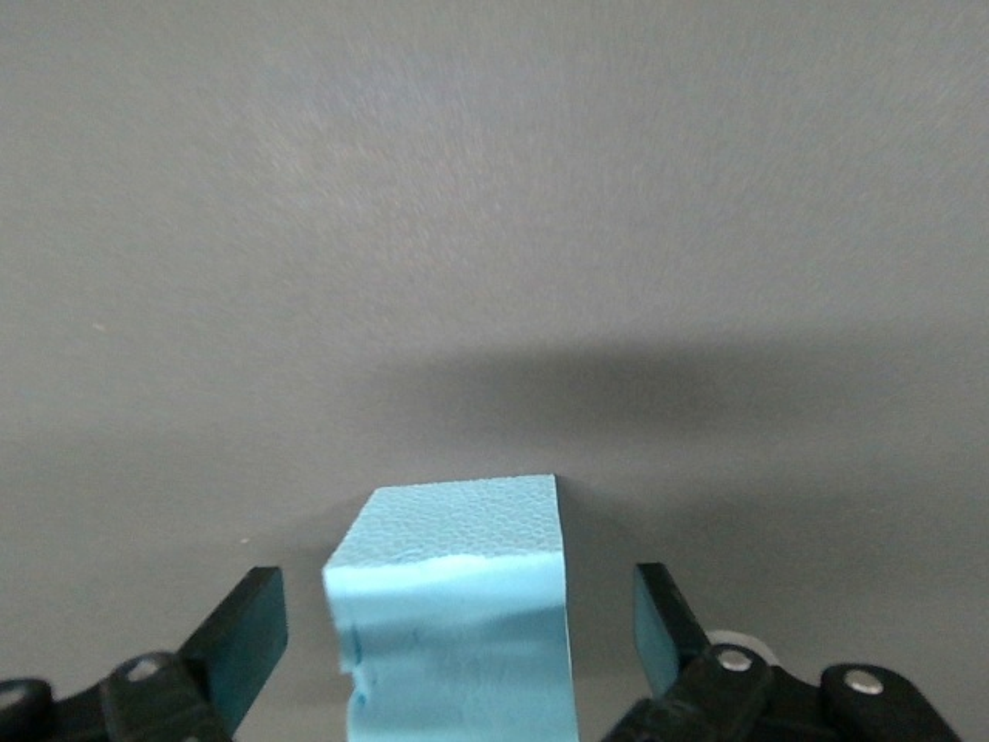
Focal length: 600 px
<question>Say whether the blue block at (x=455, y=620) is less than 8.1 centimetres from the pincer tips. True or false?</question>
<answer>true</answer>
